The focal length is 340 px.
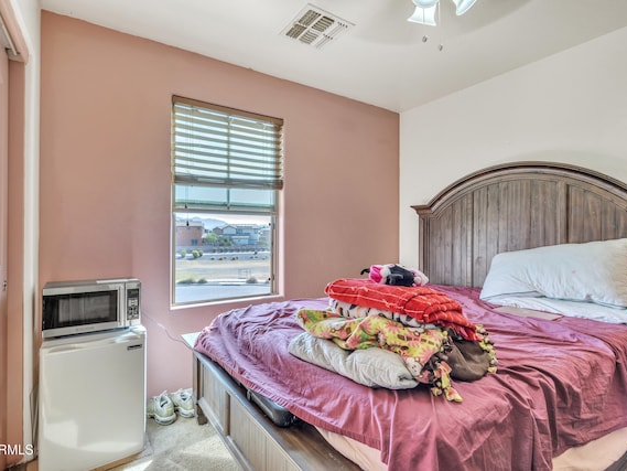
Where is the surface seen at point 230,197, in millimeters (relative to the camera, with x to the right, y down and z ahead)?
(-705, -319, 2858)

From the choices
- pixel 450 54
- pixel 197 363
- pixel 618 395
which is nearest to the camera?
pixel 618 395

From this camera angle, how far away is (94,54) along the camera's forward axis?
223 cm

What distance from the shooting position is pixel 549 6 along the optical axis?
207 centimetres

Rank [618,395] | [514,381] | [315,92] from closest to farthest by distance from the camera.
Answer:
[514,381]
[618,395]
[315,92]

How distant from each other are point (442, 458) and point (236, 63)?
2904 mm

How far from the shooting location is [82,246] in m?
2.18

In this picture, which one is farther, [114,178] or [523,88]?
[523,88]

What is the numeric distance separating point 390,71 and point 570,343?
236 cm

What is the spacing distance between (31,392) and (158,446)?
76cm

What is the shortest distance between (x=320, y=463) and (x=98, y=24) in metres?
2.84

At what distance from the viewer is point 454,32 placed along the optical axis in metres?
2.33

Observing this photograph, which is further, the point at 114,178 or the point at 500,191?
the point at 500,191

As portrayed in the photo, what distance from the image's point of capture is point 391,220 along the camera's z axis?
3828 millimetres

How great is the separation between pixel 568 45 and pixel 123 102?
3243mm

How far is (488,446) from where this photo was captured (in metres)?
0.95

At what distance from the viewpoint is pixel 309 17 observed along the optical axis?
214 cm

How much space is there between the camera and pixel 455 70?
2.86 meters

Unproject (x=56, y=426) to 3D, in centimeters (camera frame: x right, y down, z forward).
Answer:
(-129, 96, 167)

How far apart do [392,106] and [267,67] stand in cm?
152

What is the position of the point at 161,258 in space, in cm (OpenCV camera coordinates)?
(-112, 17, 246)

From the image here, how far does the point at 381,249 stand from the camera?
372 centimetres
